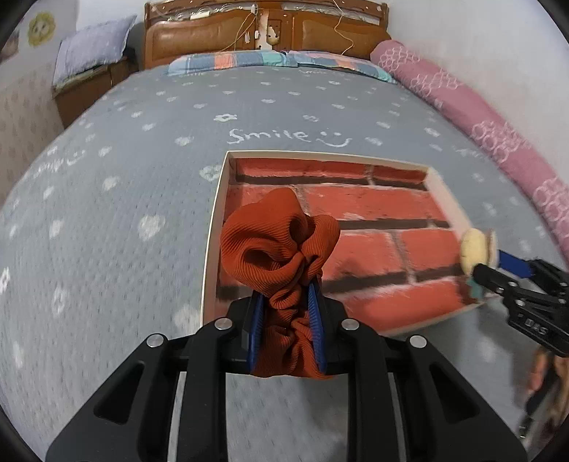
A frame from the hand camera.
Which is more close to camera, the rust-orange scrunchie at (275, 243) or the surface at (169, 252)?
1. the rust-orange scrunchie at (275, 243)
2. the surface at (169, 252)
1
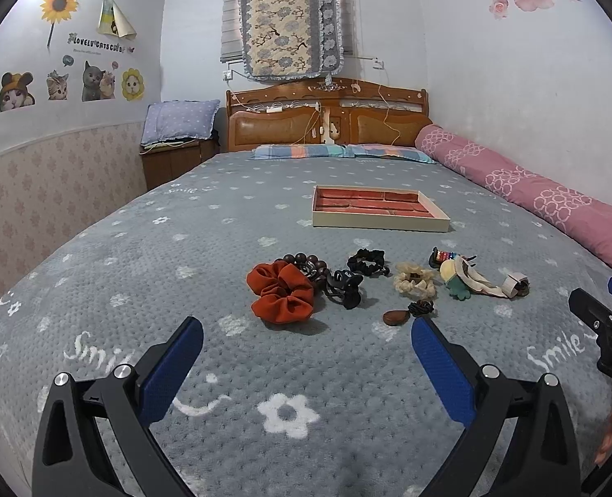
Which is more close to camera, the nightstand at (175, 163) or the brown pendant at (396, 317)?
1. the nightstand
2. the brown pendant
2
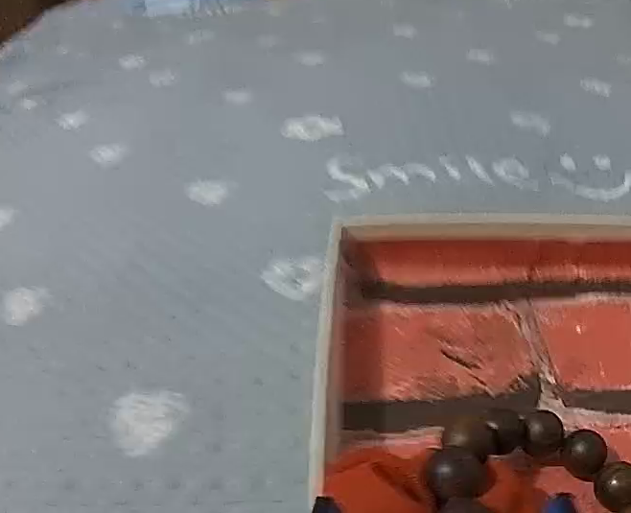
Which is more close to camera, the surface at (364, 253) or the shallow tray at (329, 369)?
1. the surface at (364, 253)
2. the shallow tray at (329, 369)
2
